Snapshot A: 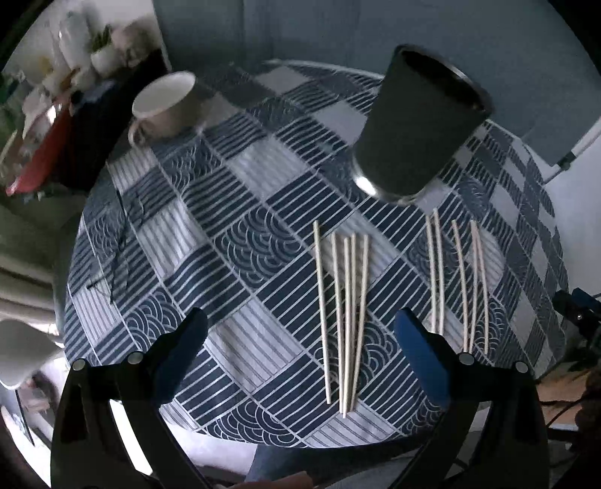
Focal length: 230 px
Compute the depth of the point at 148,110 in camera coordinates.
~9.3 in
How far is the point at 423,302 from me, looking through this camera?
~9.2 in
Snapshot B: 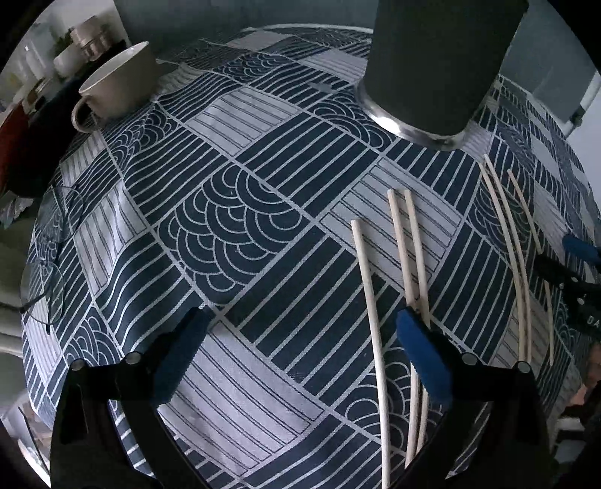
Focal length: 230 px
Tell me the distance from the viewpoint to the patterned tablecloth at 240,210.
~5.4 in
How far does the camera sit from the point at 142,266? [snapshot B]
~4.8 in
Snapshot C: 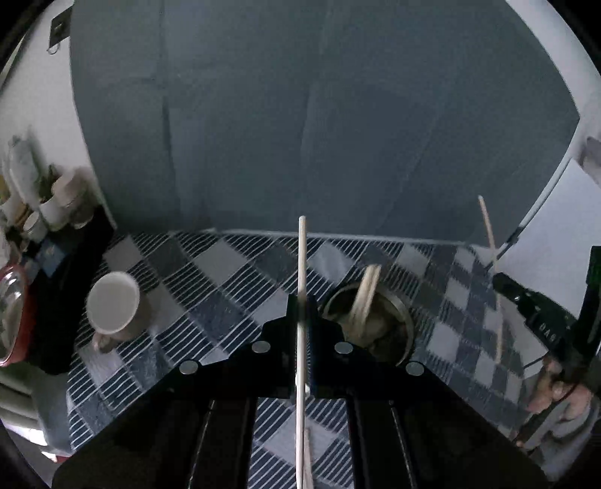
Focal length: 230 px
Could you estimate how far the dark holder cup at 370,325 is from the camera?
~9.4 in
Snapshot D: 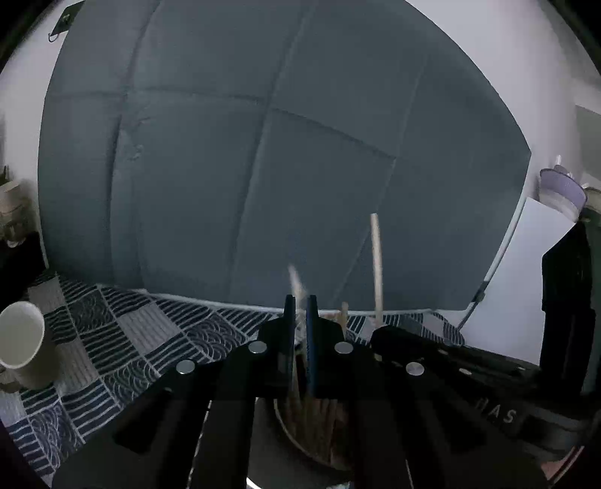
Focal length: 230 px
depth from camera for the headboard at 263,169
~11.2 in
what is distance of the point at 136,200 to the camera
~10.1 in
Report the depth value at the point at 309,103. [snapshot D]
~10.1 in
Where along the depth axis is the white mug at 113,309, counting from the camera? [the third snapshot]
~10.1 in
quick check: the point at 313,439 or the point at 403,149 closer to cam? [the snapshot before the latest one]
The point at 313,439
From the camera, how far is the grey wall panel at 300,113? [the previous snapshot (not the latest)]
~11.0 in
